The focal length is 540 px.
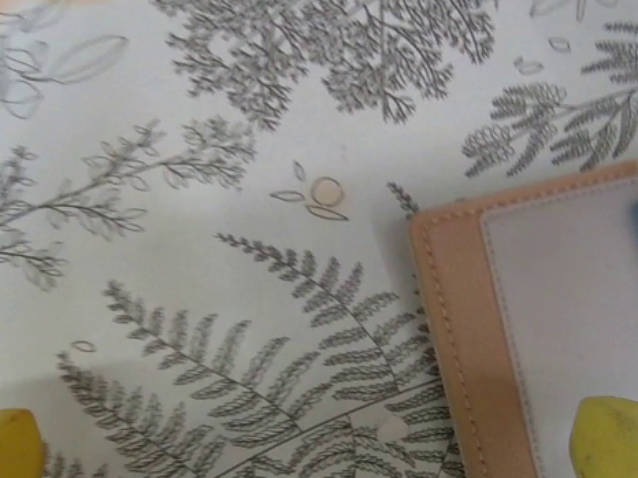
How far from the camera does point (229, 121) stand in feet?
0.429

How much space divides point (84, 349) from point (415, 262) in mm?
80

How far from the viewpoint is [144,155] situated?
12.8 cm

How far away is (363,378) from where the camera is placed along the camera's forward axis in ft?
0.416

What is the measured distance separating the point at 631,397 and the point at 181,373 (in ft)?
0.342

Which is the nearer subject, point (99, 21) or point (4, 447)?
point (4, 447)

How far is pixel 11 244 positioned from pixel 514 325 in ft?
0.393

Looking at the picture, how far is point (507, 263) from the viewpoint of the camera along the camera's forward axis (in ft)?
0.411

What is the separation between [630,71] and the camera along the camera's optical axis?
5.52 inches

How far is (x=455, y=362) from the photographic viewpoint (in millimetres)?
121

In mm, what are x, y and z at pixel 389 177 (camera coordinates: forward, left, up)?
(132, -17, 15)

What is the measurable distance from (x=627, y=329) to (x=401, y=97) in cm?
7.6

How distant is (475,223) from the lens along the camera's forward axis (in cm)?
12.3

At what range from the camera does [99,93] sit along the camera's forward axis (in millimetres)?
129

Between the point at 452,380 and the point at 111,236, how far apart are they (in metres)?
0.086

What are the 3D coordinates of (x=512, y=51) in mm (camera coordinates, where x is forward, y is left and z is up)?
(138, -50, 48)

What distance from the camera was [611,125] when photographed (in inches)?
5.44

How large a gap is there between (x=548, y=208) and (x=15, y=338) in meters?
0.128

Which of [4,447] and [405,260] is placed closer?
[4,447]

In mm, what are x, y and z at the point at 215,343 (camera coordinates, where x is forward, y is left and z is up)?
(125, 24, -24)
